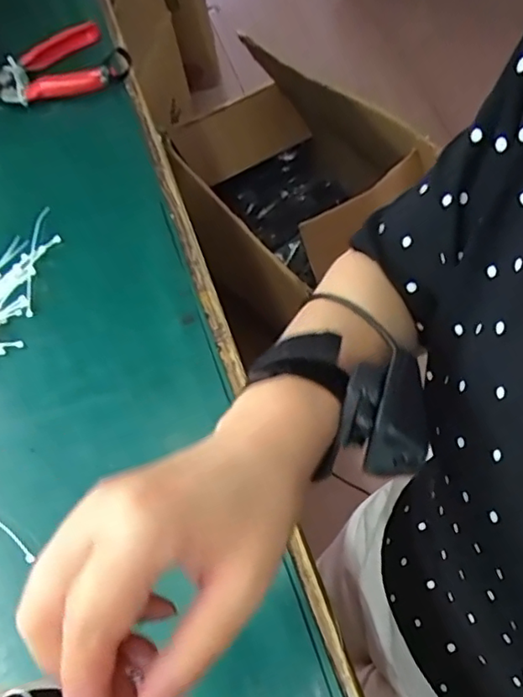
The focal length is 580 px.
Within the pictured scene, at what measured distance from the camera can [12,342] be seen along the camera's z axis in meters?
0.474

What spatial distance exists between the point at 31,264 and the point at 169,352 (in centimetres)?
14.6

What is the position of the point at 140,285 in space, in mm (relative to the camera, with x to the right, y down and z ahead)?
(-94, -46, 501)

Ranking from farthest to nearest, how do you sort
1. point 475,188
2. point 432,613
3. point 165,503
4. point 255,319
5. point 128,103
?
1. point 255,319
2. point 128,103
3. point 432,613
4. point 475,188
5. point 165,503

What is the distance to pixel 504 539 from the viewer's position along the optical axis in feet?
0.839

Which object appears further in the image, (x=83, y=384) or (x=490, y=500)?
(x=83, y=384)

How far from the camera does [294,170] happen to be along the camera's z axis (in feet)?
4.924

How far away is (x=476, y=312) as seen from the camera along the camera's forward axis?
0.987ft

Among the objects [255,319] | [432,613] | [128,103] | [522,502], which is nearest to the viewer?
[522,502]

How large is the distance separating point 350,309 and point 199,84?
2.061 m

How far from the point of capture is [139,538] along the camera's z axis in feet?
0.612

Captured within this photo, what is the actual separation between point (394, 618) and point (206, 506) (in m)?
0.286

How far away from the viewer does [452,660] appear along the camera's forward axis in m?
0.357

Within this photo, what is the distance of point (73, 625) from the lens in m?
0.182

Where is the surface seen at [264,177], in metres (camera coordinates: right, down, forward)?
(0.019, -0.401, 1.514)

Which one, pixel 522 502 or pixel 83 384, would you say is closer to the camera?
pixel 522 502

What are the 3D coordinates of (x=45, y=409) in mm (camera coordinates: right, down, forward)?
(-152, 48, 437)

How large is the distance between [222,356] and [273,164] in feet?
3.784

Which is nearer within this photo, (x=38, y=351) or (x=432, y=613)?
(x=432, y=613)

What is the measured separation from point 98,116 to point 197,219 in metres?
0.536

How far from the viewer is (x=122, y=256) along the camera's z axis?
1.729ft

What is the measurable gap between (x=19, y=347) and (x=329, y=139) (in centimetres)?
118.1

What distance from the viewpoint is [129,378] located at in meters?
0.442
